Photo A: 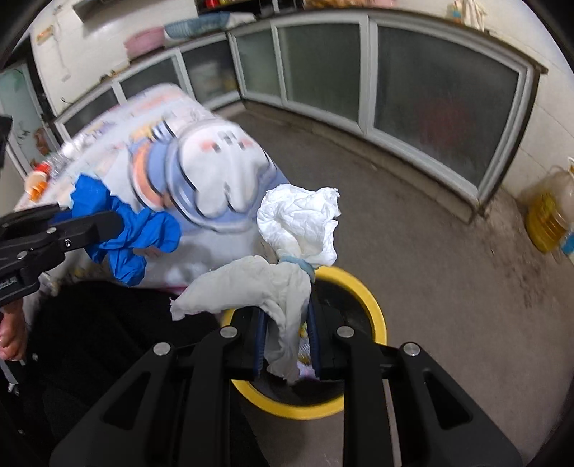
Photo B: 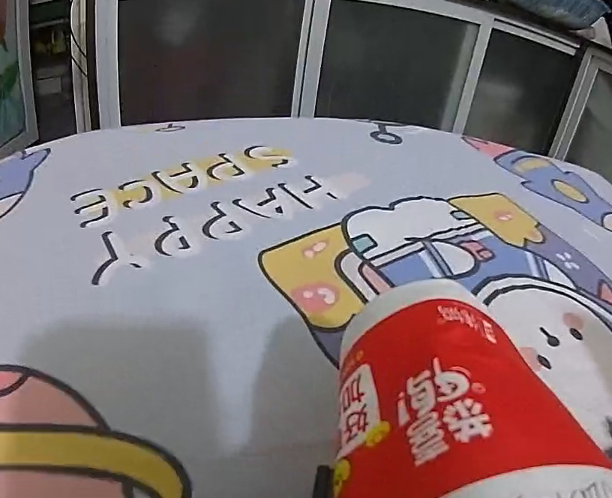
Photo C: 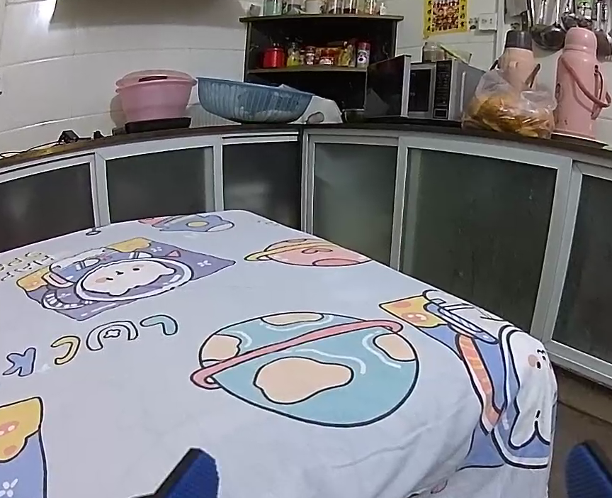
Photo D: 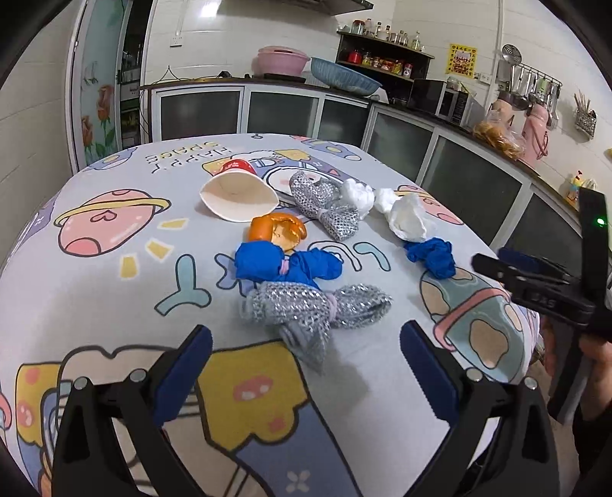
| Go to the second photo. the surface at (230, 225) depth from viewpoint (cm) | 29.1 |
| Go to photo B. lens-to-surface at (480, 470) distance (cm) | 6.9 |
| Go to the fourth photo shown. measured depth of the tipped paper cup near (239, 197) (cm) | 25.2 |
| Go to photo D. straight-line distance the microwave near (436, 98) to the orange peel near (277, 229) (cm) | 146.5 |
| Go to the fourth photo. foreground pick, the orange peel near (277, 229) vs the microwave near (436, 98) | orange peel |
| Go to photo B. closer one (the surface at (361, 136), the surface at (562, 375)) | surface at (562, 375) |
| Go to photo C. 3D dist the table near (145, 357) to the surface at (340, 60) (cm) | 223.2 |
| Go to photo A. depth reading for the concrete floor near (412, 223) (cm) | 75.7 |
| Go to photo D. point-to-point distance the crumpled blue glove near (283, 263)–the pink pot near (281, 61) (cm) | 159.8 |
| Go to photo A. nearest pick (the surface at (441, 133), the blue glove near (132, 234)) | blue glove near (132, 234) |
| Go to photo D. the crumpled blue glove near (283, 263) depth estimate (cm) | 18.9 |
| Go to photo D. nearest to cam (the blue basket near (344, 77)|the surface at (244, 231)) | surface at (244, 231) |
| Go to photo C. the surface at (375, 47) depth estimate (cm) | 217.1 |
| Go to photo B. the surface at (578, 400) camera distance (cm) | 20.4 |
